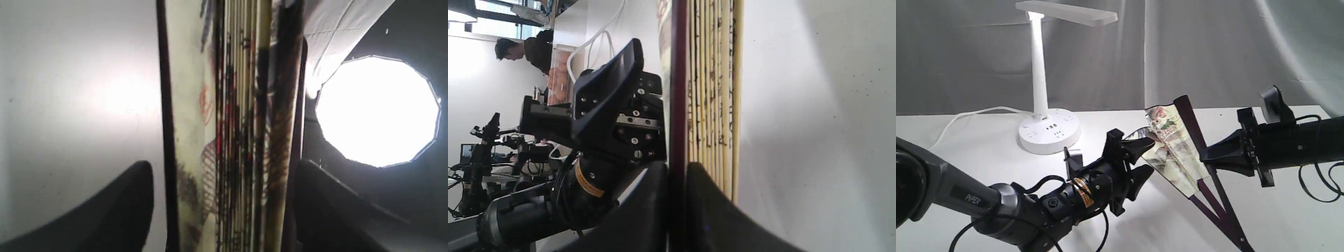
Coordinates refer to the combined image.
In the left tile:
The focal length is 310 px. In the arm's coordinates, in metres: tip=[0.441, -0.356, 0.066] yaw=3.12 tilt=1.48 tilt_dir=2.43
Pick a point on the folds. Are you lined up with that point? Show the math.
Folds: pixel (237, 122)
Where the gripper would land if lowered vertically: (186, 179)
Error right in the picture ≈ 0.033 m
Error up in the picture ≈ -0.010 m (measured in the arm's xy plane; from this camera angle, the point appears above the landing spot)
Picture right, in the arm's axes = (cos(yaw), sin(yaw)) = (cos(3.12), sin(3.12)) = (-1.000, 0.022)
Picture up, in the arm's axes = (-sin(yaw), cos(yaw)) = (-0.022, -1.000)
Move = error right * picture right + error up * picture up = 0.033 * (-1.000, 0.022) + (-0.010) * (-0.022, -1.000) = (-0.033, 0.011) m
Goal = tip + move = (0.441, -0.356) + (-0.033, 0.011) = (0.408, -0.345) m
Distance to move = sqrt((-0.033)^2 + 0.011^2) = 0.035 m
Lined up (within 0.02 m)? 0.035 >= 0.02, so no
